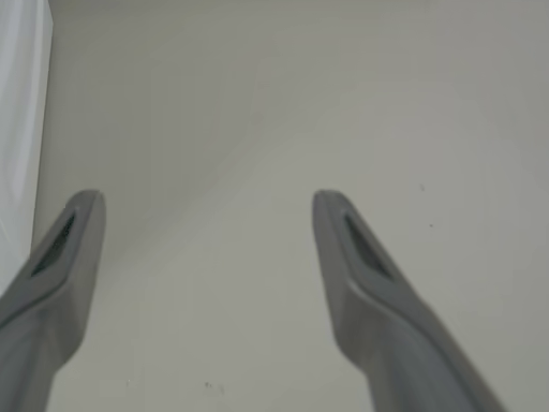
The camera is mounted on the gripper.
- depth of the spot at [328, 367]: 49.0 centimetres
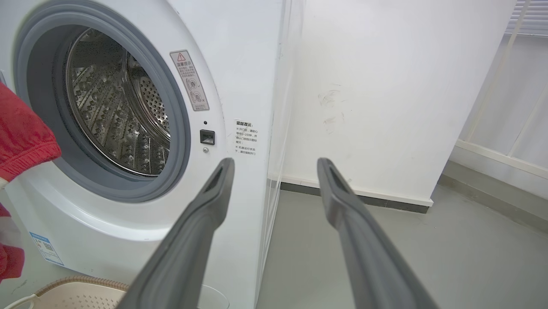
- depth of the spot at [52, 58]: 36.5 centimetres
